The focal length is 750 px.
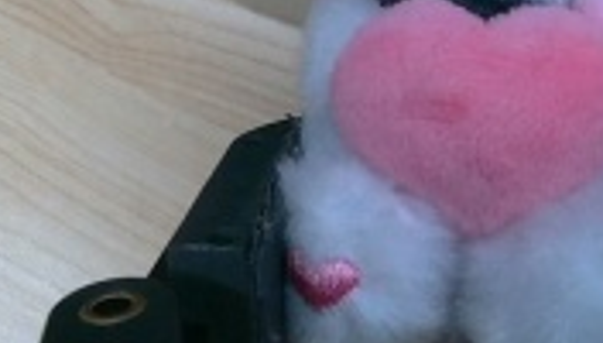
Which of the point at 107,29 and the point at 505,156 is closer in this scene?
the point at 505,156

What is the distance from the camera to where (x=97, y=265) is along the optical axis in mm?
202

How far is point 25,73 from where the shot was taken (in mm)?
211

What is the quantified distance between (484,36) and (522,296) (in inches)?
0.94

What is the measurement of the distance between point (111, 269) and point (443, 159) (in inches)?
5.95

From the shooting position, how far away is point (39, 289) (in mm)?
203

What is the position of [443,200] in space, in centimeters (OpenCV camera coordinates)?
(1.3, 0.3, 6.8)

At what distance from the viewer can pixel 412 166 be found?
0.07 meters

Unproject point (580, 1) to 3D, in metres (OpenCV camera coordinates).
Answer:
(0.027, -0.016, 0.068)

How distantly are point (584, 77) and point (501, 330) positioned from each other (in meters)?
0.02

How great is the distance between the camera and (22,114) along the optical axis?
8.26 inches

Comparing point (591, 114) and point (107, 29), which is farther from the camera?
point (107, 29)

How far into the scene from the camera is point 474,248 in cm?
6.9

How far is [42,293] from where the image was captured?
0.20 metres

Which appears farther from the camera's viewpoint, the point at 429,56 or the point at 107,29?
the point at 107,29

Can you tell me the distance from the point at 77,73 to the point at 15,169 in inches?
1.17

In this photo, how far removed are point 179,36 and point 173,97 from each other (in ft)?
0.06

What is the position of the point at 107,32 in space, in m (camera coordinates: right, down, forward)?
(-0.052, -0.038, 0.211)

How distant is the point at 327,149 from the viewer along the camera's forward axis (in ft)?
0.25

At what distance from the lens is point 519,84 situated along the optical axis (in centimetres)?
6.4
